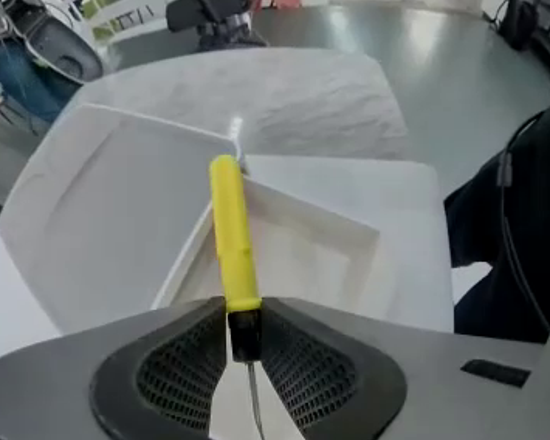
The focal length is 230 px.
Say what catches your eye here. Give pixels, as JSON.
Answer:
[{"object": "open white box", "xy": [332, 253]}, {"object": "screwdriver", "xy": [231, 231]}]

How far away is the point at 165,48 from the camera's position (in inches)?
67.42

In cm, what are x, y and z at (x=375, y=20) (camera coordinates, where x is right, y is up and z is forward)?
(92.4, 163.0, 151.4)

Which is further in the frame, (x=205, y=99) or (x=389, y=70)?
(x=389, y=70)

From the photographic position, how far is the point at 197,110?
0.300 m

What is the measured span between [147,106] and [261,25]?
1921 millimetres

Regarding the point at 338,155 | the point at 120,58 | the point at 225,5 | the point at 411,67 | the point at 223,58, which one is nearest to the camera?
the point at 338,155

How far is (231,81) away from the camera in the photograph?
308 millimetres

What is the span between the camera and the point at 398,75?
1.322 m

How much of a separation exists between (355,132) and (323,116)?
4.5 cm

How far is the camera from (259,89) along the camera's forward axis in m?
0.299

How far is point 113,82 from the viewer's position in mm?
362

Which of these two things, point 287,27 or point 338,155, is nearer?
point 338,155

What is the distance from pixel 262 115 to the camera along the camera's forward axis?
286 millimetres

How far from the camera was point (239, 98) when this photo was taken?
0.297m

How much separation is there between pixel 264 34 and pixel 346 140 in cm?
186.6

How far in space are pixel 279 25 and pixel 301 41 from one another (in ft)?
1.054

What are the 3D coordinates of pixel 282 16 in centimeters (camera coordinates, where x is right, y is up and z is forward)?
(12.8, 176.3, 160.0)
